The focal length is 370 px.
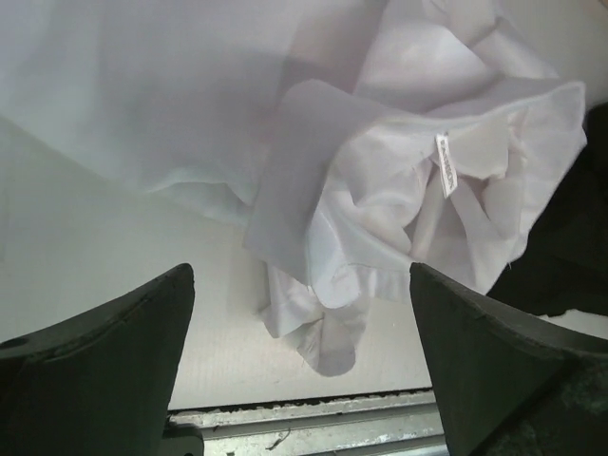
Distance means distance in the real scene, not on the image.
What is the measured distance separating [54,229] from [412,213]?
0.704 feet

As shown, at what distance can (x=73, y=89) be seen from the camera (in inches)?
7.58

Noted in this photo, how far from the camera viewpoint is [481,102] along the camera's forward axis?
18.0 centimetres

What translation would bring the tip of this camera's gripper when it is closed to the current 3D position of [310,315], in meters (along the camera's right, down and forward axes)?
(0.005, 0.043, 0.114)

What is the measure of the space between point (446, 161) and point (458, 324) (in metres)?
0.132

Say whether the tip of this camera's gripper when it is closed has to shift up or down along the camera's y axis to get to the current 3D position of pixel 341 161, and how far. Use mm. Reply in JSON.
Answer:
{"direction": "up", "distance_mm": 49}

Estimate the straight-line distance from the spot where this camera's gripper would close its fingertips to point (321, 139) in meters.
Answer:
0.055

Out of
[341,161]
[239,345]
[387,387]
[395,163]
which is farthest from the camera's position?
[387,387]

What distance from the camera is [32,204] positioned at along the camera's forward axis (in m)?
0.212

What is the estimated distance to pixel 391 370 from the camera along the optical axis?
309mm

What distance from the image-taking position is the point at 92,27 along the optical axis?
192 mm

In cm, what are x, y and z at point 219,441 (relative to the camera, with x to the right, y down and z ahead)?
(-6.1, 14.9, 25.7)

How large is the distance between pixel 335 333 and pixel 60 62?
23.0cm

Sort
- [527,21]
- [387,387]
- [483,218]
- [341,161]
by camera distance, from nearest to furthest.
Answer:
1. [341,161]
2. [483,218]
3. [387,387]
4. [527,21]

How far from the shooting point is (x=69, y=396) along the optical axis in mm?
71

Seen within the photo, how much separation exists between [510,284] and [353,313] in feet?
0.514

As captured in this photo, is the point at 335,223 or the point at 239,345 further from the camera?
the point at 239,345

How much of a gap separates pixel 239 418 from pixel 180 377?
5.4cm

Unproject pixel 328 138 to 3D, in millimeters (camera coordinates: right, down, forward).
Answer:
(9, -36, 148)

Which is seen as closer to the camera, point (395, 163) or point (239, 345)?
point (395, 163)

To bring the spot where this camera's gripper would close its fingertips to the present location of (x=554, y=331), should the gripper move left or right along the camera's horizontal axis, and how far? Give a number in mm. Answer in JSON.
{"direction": "right", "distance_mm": 57}

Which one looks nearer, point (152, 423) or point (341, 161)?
point (152, 423)

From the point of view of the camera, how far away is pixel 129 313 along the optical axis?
9.5 cm

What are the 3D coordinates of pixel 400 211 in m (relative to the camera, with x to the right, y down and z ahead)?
(0.056, -0.010, 0.223)

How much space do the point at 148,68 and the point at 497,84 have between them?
0.185 metres

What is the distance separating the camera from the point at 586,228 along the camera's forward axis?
33.2cm

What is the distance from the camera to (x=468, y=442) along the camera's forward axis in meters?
0.098
